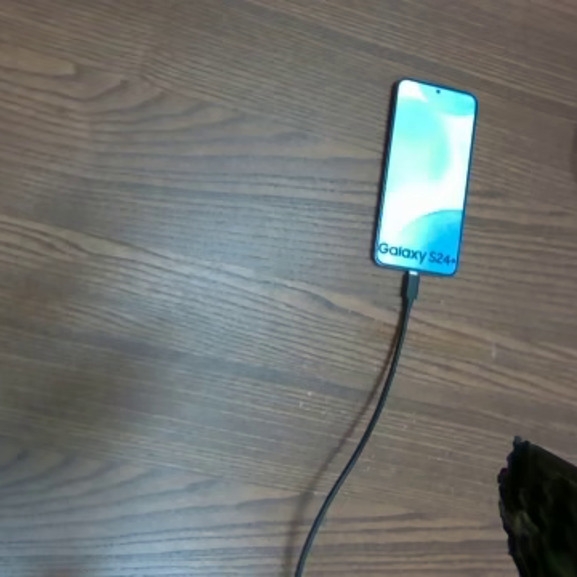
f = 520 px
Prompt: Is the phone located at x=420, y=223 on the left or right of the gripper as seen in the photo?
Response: Right

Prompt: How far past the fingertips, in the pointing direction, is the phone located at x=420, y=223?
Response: Around 33.8cm

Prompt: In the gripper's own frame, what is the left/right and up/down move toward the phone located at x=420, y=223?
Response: 16.2cm to the right / 6.8cm down

